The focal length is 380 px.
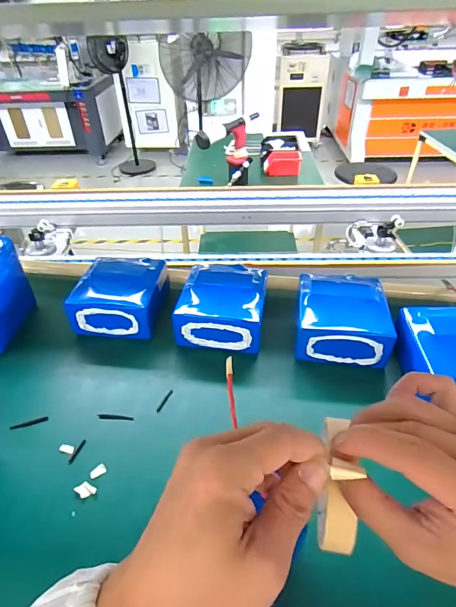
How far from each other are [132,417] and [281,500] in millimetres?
399

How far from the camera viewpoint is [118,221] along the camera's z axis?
5.260ft

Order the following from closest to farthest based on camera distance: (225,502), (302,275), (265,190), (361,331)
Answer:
(225,502), (361,331), (302,275), (265,190)

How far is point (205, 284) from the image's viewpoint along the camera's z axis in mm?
658

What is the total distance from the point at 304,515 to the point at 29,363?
0.582 metres

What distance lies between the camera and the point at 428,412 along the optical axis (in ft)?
0.740

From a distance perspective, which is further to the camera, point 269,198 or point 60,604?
point 269,198

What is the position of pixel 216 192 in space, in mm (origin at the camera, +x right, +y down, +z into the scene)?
(-45, -448, 1546)

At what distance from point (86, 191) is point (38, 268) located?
85.1 cm

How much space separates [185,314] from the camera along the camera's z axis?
605 mm

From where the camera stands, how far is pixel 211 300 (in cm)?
64.1

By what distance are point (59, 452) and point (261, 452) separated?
42.3cm

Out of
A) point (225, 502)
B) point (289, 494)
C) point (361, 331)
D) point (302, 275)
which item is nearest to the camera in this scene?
point (225, 502)

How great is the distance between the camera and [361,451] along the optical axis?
210 mm

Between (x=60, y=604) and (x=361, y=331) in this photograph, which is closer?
(x=60, y=604)

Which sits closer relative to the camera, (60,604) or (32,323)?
(60,604)

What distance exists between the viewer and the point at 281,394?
0.591 m

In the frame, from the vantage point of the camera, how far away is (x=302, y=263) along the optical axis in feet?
2.244

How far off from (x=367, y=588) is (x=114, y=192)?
151.8cm

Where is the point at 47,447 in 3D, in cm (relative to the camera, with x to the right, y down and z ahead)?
(-24.6, 19.8, 52.0)

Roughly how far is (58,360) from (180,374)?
0.694 ft

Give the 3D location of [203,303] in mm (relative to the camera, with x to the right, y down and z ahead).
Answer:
(-40, 0, 637)

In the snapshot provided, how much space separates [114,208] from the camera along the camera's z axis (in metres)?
1.653
